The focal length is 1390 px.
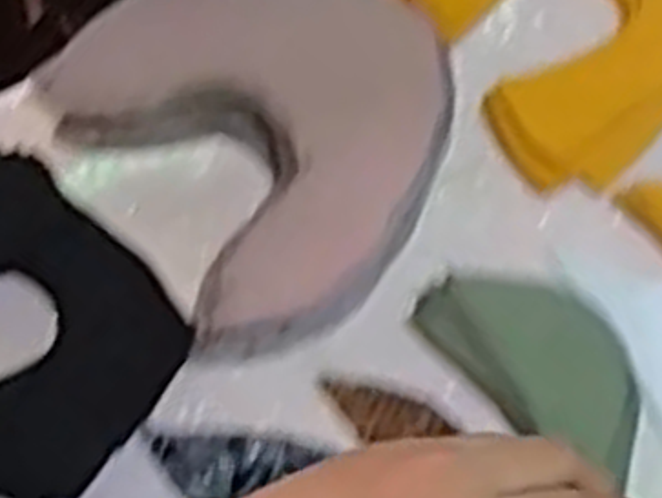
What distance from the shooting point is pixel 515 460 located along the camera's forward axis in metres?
0.45

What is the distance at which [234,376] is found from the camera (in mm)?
643

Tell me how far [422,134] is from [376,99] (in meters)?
0.03

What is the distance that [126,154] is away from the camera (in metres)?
0.69

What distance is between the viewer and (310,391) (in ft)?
2.12

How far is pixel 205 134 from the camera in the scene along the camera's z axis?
69.1 centimetres

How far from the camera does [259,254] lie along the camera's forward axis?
24.93 inches

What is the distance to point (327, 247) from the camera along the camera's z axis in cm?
63.6

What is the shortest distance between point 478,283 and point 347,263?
0.196ft

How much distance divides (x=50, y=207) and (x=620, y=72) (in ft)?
0.96

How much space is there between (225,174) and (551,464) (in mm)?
288

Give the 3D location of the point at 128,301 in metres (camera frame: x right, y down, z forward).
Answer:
(-0.095, 0.025, 0.645)

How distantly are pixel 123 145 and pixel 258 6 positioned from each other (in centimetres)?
9.4

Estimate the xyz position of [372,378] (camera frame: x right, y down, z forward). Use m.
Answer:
(0.020, 0.061, 0.651)

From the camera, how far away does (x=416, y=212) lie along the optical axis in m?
0.68

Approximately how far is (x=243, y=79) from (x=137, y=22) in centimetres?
5.7

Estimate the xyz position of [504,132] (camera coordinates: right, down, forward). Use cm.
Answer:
(8.7, -5.8, 70.7)

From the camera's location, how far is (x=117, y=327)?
0.64 metres
